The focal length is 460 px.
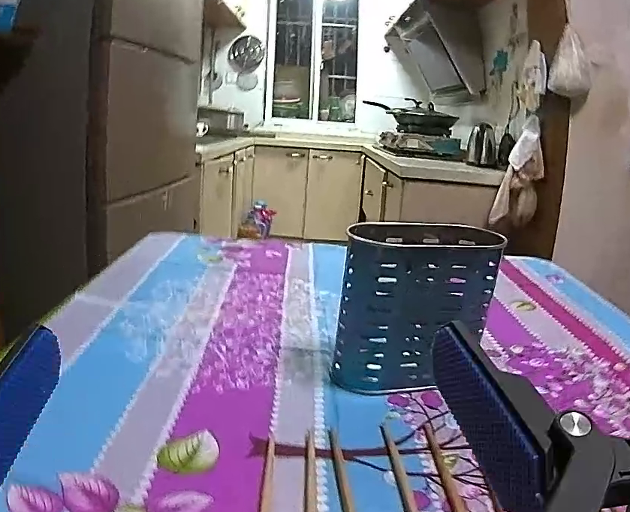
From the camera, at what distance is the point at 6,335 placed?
0.980 m

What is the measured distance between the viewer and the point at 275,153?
3272 mm

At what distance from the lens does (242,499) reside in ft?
0.898

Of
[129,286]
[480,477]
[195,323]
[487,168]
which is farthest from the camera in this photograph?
[487,168]

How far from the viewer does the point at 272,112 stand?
3.704 metres

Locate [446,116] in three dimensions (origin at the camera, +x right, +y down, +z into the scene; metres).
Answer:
(0.727, -0.723, 2.348)

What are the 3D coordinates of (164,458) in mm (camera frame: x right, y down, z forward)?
(-101, 149, 299)

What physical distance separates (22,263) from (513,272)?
104.7 centimetres

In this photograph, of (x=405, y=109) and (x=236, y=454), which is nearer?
(x=236, y=454)

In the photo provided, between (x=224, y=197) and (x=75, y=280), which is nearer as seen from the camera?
(x=75, y=280)

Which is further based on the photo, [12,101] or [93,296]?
[12,101]

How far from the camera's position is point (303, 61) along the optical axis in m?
3.616

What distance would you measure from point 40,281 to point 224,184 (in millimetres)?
1426

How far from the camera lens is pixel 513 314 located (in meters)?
0.599

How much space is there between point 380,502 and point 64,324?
1.228ft

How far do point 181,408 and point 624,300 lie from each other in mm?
1983

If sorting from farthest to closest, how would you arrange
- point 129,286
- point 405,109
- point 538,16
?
point 405,109 > point 538,16 > point 129,286

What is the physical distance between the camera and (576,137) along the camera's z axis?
58.40 inches

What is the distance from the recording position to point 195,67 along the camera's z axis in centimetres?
128.2

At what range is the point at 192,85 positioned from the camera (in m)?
1.286

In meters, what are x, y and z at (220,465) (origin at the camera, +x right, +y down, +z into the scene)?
(-0.061, 0.152, 0.302)

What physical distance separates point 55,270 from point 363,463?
887mm

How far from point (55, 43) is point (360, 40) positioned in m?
3.199
